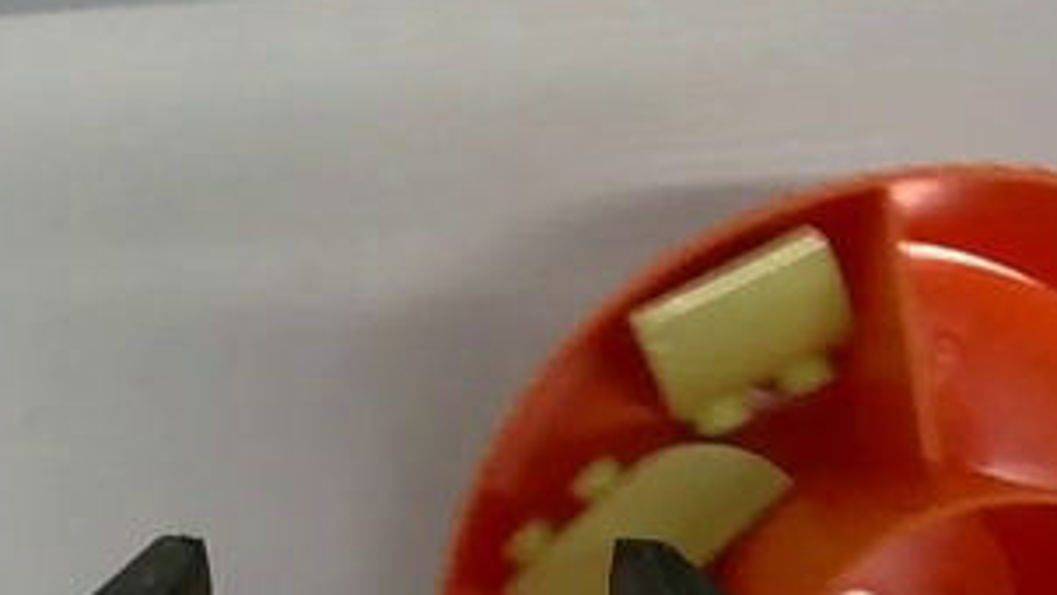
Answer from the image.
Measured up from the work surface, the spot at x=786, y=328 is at 0.073 meters.
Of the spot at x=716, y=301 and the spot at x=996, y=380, the spot at x=996, y=380 is lower.
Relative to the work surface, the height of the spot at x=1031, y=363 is 0.041 meters.
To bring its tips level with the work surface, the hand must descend 0.140 meters.
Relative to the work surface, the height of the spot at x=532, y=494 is 0.067 meters.
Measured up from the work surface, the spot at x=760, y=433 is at 0.061 meters.
